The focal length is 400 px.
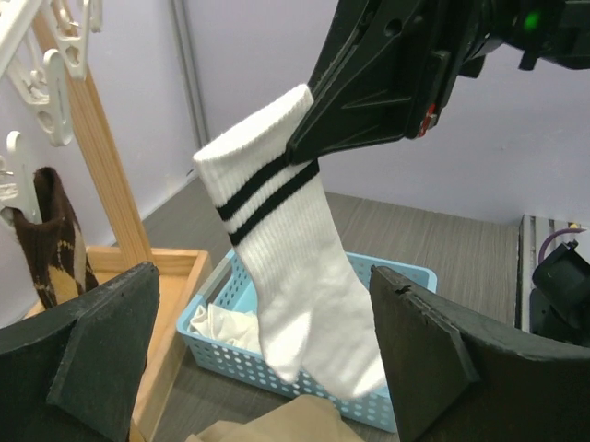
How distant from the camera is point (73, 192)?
69.7 cm

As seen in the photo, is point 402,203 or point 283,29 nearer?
point 283,29

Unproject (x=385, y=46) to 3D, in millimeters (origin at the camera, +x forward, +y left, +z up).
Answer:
(198, -44, 86)

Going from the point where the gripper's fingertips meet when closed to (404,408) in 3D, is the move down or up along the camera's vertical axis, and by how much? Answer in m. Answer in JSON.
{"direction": "down", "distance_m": 0.034}

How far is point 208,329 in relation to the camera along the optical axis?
1.670ft

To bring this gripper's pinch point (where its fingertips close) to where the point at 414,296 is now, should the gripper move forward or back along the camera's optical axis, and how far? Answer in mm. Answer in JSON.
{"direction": "back", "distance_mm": 39}

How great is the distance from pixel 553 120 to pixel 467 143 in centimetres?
13.1

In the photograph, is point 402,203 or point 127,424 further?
point 402,203

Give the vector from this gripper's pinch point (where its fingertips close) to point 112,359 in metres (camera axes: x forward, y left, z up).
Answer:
(-0.047, 0.036, -0.018)

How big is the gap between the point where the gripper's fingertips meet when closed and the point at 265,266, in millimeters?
66

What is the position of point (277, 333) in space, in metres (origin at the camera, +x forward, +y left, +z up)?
(0.236, 0.010, -0.067)

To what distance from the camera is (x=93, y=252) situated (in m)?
0.674

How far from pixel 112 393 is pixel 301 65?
0.783 meters

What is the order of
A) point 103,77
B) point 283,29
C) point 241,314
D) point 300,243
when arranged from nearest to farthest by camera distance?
point 300,243, point 241,314, point 103,77, point 283,29

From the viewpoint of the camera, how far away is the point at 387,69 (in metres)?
0.217

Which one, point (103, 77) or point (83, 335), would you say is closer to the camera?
point (83, 335)

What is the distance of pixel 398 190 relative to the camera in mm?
845

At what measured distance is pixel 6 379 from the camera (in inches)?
2.34

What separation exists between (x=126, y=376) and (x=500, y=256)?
70.6 cm

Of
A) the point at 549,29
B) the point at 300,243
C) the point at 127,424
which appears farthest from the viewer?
the point at 549,29

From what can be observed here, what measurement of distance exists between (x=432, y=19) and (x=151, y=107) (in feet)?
2.449

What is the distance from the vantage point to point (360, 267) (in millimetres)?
588

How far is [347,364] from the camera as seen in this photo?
11.28 inches

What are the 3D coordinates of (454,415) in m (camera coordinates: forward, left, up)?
(0.083, -0.033, -0.040)

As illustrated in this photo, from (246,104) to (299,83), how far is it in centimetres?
14.1

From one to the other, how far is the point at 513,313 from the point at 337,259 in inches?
18.11

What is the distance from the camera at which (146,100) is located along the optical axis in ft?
2.666
